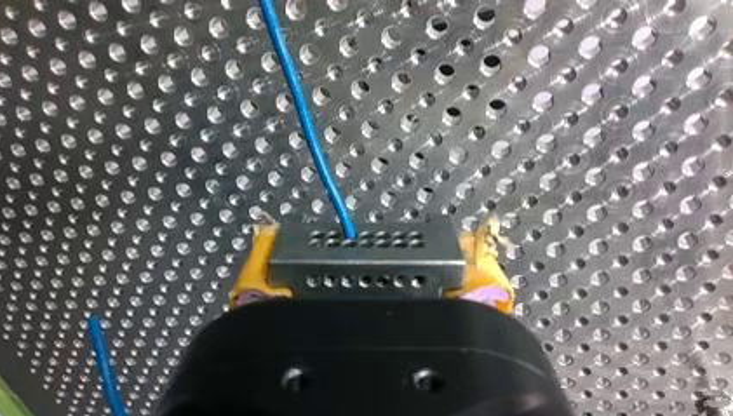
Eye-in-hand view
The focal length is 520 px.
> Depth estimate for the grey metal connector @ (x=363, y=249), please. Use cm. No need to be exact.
12 cm or so.
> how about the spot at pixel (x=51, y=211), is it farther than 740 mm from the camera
no
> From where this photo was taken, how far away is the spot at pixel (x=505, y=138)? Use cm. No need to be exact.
25 cm.
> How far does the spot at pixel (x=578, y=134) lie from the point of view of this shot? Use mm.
Somewhere near 237 mm.
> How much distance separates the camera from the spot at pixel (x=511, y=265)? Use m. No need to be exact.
It's 0.28 m away.
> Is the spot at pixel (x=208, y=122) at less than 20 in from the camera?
yes
